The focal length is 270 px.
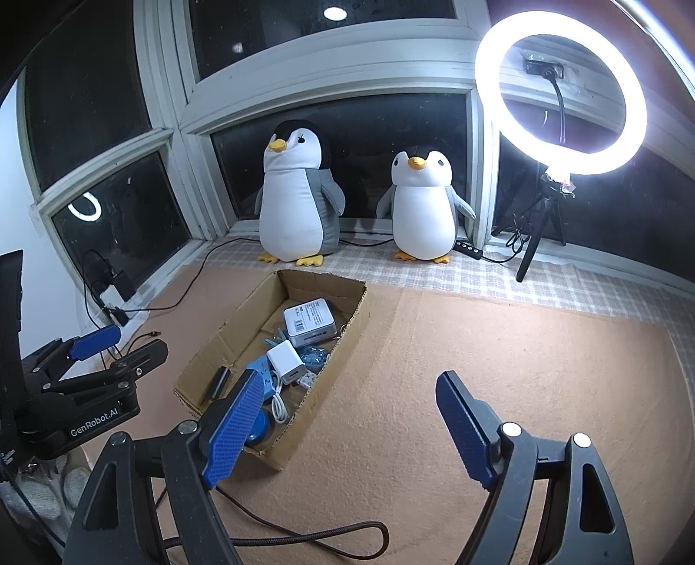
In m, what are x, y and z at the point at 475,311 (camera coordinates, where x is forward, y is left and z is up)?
(0.383, -0.196, -0.015)

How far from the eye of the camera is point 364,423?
285mm

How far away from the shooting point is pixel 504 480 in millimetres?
50

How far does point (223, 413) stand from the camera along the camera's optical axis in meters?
0.080

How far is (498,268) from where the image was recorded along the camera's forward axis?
452 mm

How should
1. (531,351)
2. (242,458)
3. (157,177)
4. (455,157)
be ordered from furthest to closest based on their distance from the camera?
(157,177)
(455,157)
(531,351)
(242,458)

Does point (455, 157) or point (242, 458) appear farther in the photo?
point (455, 157)

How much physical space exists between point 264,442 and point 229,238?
62.0cm

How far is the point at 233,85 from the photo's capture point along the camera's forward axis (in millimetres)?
399

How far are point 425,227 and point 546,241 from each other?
305 millimetres

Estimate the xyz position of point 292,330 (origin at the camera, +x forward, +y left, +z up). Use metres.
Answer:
(0.359, 0.076, -0.040)

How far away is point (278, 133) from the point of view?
43.6 centimetres

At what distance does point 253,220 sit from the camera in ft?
2.374

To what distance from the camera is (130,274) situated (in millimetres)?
531

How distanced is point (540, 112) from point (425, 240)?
30.8 centimetres

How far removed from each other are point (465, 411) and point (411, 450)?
210mm

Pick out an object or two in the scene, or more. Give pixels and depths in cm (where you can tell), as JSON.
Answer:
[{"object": "black cylinder", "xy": [220, 382], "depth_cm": 32.7}, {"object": "white charger", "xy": [285, 362], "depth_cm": 32.1}, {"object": "shallow cardboard box", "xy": [347, 330], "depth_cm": 31.3}, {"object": "tripod", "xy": [560, 93]}, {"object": "white cable", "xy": [278, 409]}, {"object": "white square box", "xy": [309, 323], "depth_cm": 36.6}]

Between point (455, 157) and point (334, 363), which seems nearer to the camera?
point (334, 363)
